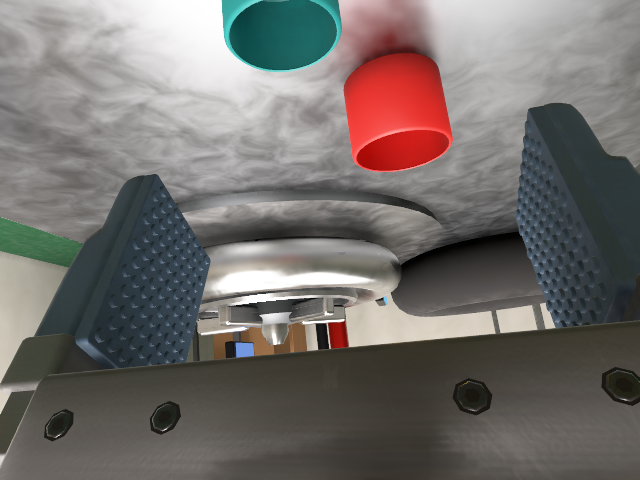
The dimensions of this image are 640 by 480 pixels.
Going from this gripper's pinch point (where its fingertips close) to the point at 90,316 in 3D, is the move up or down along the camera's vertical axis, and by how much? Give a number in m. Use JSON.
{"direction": "down", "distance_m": 0.028}

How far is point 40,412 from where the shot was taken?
73mm

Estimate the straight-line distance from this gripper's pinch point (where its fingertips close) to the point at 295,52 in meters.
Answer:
0.289

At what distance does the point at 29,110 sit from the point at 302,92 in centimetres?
30.4

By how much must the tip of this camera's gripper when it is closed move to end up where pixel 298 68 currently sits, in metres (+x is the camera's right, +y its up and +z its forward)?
(-0.024, 0.127, 0.245)

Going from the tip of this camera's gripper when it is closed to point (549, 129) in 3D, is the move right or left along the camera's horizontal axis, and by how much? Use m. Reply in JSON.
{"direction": "right", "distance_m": 0.044}

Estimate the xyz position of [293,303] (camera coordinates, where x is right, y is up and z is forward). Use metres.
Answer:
(-0.065, -0.157, 1.144)

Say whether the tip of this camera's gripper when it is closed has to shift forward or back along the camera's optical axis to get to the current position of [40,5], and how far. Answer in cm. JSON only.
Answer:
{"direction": "forward", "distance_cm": 24.6}

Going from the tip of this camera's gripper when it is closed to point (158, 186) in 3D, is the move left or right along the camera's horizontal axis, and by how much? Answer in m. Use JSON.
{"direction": "left", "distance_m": 0.050}

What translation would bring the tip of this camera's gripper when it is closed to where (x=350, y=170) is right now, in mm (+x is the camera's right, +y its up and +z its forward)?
(45, 105, 650)

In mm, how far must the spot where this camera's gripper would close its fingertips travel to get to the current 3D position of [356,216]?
814

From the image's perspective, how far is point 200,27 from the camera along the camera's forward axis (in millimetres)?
420

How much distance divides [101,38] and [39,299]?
13.899ft

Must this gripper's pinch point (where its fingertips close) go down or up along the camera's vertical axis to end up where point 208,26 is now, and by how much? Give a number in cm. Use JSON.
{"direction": "up", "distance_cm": 18.1}

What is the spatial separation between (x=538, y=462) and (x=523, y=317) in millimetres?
4904

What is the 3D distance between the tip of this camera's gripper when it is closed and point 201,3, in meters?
0.340

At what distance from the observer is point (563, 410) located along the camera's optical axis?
0.056 meters

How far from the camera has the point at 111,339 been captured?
97mm

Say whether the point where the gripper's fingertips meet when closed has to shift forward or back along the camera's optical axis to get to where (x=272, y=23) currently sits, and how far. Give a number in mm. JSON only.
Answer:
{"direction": "forward", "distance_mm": 257}

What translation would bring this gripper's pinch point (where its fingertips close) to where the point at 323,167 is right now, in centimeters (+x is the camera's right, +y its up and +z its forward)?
(-0.1, 10.6, 62.5)
